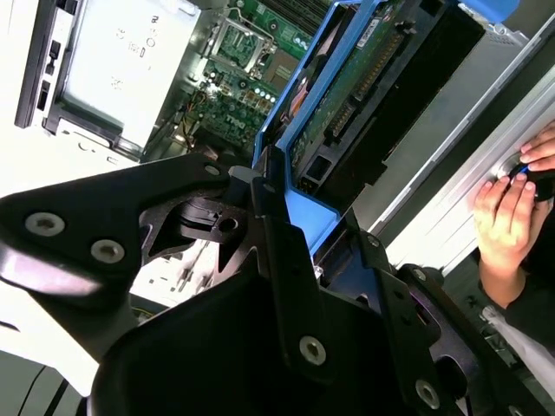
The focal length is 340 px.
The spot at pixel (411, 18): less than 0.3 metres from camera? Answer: yes
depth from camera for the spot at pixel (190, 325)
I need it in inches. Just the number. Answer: 2.6
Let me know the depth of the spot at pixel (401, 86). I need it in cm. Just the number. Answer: 11.6
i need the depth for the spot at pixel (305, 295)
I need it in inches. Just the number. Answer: 3.1
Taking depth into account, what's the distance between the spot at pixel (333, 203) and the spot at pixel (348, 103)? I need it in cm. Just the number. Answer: 3.9
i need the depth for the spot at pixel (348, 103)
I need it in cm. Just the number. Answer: 12.4
